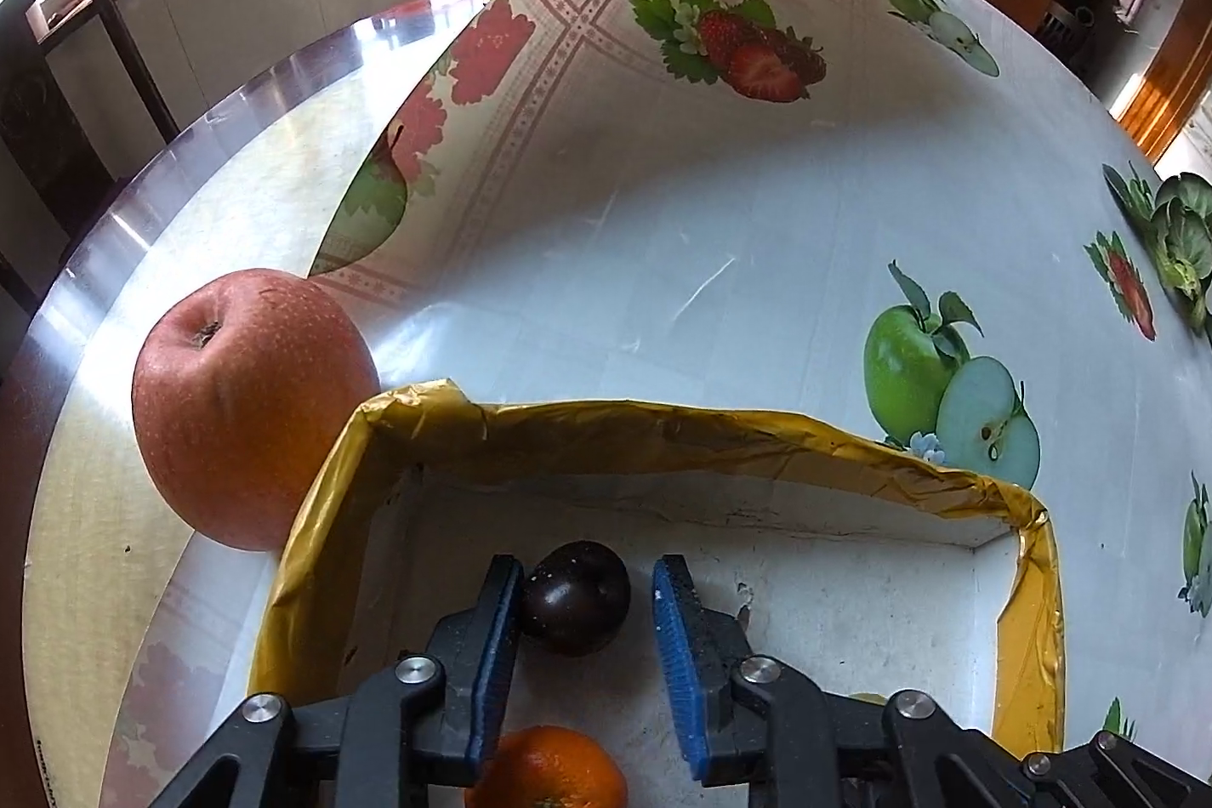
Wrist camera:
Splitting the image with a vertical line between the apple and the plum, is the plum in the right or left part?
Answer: right
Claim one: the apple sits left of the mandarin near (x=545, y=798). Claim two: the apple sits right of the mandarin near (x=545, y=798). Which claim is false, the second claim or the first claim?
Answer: the second claim
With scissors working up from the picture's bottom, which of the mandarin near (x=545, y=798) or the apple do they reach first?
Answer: the mandarin
